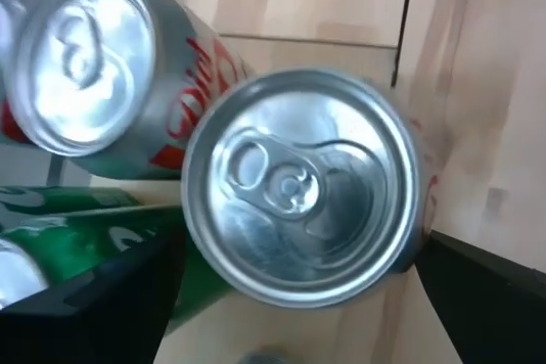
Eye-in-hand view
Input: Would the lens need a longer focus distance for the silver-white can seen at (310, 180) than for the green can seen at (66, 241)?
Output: no
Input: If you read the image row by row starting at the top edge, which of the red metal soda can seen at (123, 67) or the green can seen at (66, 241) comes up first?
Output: the red metal soda can
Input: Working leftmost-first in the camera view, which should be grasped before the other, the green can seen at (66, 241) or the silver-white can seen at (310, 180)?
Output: the green can
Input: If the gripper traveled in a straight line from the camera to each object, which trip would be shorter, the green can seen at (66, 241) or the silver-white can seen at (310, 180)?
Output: the silver-white can
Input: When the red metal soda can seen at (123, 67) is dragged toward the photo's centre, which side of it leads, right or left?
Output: right
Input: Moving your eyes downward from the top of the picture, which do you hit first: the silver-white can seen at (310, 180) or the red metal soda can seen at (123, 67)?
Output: the red metal soda can
